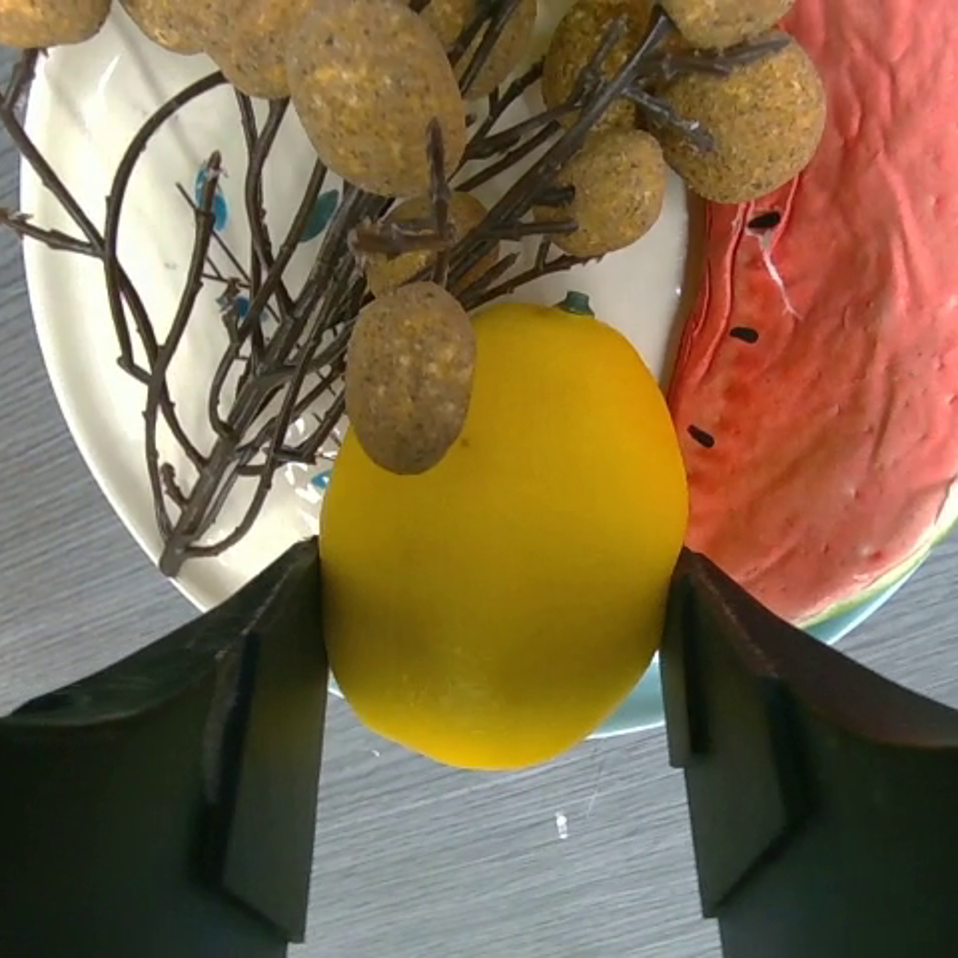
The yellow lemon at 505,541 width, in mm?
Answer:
57 mm
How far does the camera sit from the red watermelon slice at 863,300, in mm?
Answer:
131 mm
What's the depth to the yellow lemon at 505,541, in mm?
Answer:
114 mm
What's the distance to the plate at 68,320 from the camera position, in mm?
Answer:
169 mm
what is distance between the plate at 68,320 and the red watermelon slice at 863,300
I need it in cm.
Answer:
16.1 cm
